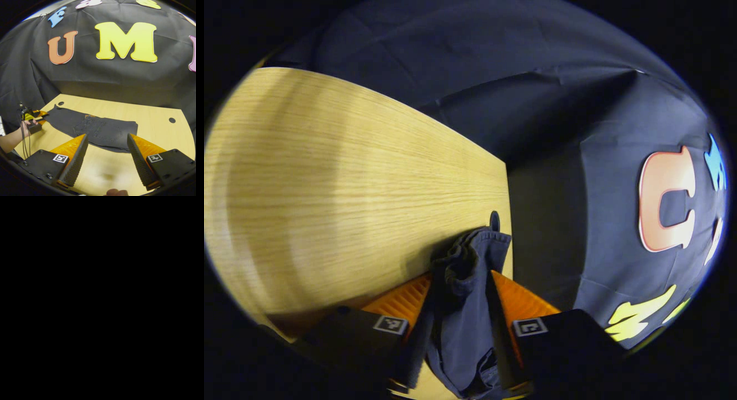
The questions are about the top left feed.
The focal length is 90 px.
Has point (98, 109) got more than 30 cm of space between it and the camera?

yes

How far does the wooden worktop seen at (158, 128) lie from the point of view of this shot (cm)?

approximately 38.4 cm

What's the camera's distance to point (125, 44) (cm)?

approximately 39.0 cm

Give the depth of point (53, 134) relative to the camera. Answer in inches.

approximately 16.6 in

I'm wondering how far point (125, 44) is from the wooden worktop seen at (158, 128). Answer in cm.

approximately 58.3 cm

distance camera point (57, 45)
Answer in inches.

approximately 20.0 in

